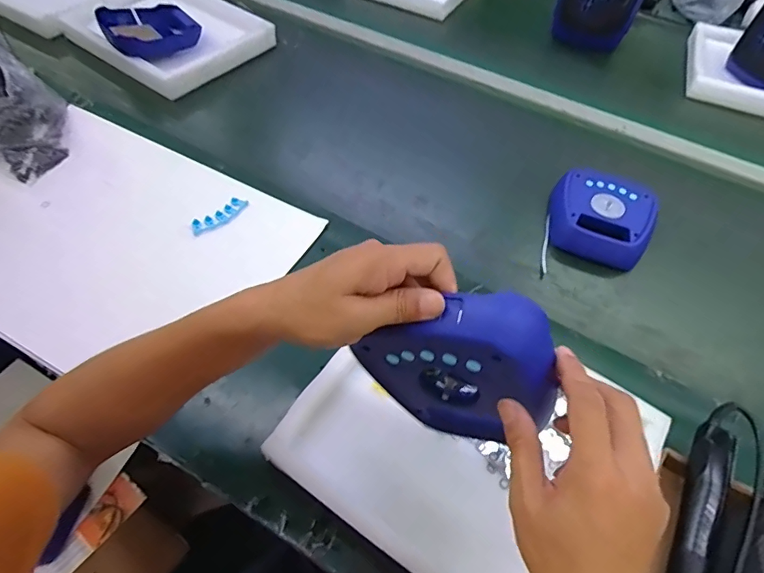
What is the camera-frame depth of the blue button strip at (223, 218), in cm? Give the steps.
Edge pixels: (192, 231), (247, 201)
Real span parallel to the image plane ≈ 9.8 cm
Apparent span = √((247 − 192)² + (231 − 201)²) = 63 px
Focal length ≈ 470 px
Depth = focal length × real span ÷ apparent span = 470 × 9.8 ÷ 63 = 73.1 cm
